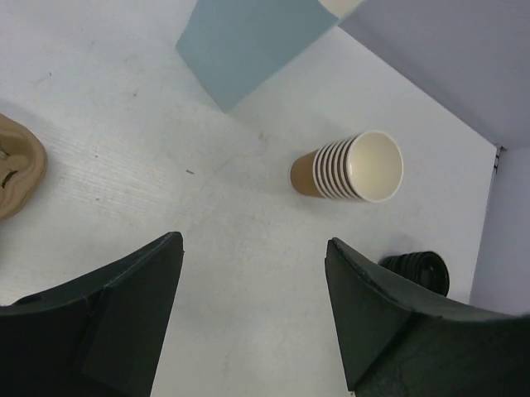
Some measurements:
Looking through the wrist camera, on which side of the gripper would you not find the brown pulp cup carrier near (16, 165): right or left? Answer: right
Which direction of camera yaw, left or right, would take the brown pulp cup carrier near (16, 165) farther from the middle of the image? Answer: right
